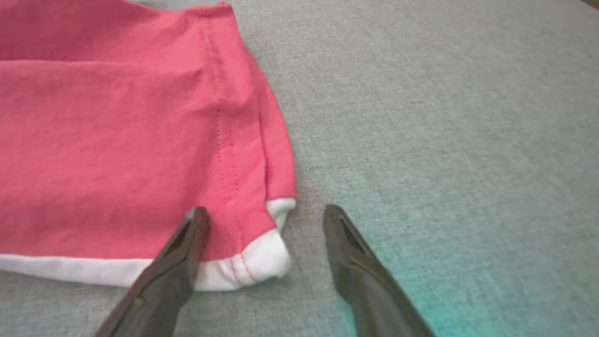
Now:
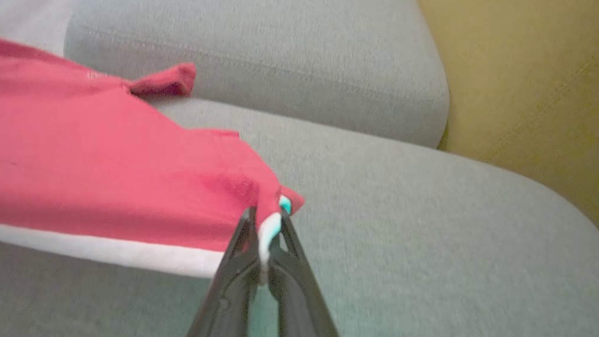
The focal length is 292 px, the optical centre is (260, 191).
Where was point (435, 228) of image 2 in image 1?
out of view
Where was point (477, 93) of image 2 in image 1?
out of view
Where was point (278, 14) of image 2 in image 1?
out of view
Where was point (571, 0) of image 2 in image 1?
out of view
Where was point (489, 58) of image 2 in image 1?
out of view
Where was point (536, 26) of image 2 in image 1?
out of view
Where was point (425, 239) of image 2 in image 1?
out of view
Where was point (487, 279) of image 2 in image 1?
out of view
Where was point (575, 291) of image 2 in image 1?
out of view
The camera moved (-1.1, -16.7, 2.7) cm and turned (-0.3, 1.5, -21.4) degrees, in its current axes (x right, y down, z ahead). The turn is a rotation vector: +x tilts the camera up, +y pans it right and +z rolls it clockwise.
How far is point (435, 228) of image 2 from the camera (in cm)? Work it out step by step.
Same point in image 1: out of view, so can't triangulate
Depth by eye ≈ 20.9 cm
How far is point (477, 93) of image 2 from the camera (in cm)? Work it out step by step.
Same point in image 1: out of view, so can't triangulate
Depth by eye ≈ 39.1 cm
